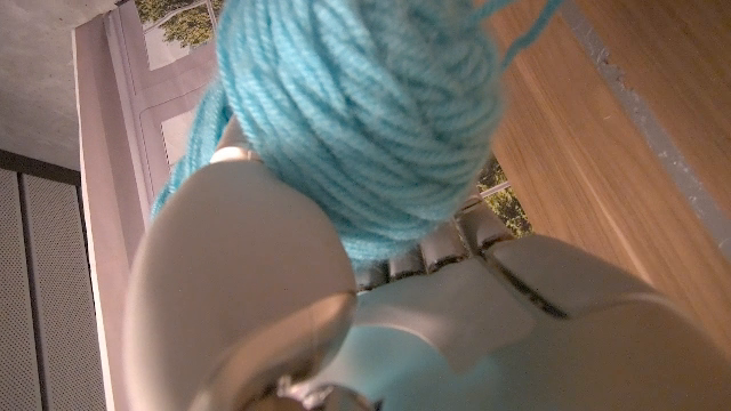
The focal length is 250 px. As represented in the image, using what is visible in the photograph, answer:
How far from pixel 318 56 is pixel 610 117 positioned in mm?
372

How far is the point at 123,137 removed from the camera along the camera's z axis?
0.627 metres

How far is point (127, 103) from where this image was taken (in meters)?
0.647

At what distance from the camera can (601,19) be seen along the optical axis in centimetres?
25.8

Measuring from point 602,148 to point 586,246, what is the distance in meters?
0.152

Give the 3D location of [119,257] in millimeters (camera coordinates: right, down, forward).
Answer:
(-529, 92, 558)

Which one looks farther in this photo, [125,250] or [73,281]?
[73,281]

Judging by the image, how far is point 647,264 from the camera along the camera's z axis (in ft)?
1.013

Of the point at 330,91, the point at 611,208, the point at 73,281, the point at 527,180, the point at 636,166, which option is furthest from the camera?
the point at 73,281

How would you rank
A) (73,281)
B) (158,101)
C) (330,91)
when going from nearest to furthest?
1. (330,91)
2. (158,101)
3. (73,281)

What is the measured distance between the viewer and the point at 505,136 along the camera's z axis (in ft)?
1.553

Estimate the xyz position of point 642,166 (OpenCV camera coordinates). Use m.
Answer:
(0.303, -0.045, 0.273)

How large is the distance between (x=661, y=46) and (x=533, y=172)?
0.230m

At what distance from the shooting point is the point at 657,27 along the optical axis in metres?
0.221

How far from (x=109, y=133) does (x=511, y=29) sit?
88.1cm

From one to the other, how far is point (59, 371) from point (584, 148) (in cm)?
160.3

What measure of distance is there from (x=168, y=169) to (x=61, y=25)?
2.075 ft

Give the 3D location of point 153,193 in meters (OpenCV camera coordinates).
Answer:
(-0.476, -0.039, 0.585)

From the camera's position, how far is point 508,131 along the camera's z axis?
460 mm

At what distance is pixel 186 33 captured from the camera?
667mm

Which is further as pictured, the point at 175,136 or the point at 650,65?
the point at 175,136

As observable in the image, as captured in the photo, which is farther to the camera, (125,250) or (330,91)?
(125,250)

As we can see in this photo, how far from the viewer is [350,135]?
0.067 meters
